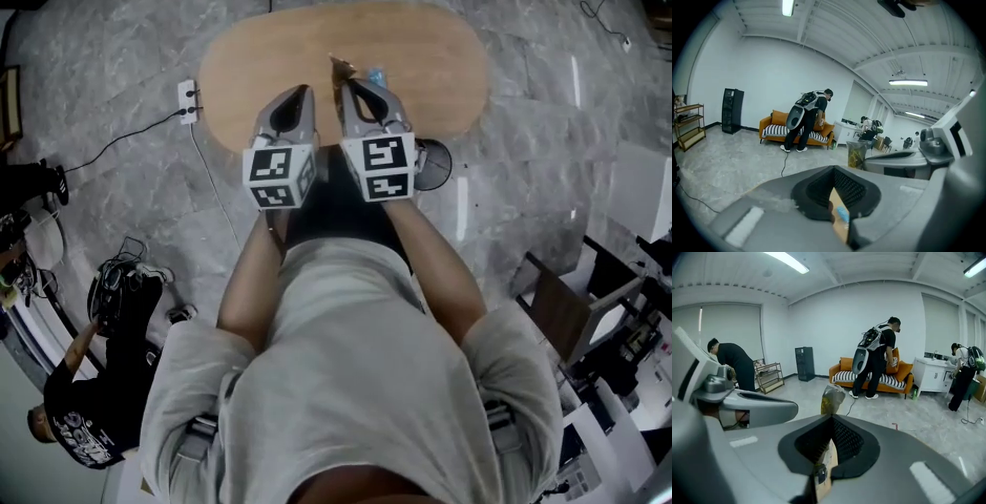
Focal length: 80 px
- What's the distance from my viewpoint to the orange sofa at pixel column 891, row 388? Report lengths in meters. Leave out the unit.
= 1.35
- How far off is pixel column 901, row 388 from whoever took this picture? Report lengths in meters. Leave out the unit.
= 1.24
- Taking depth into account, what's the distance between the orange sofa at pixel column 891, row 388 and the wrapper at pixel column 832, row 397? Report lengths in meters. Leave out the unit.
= 1.69
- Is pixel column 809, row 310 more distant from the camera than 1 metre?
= Yep.
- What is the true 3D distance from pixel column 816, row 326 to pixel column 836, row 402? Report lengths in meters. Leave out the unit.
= 2.68
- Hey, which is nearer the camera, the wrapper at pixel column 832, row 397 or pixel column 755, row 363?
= wrapper at pixel column 832, row 397
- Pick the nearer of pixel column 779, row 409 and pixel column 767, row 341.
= pixel column 779, row 409
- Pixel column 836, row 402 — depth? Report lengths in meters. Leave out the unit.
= 0.12
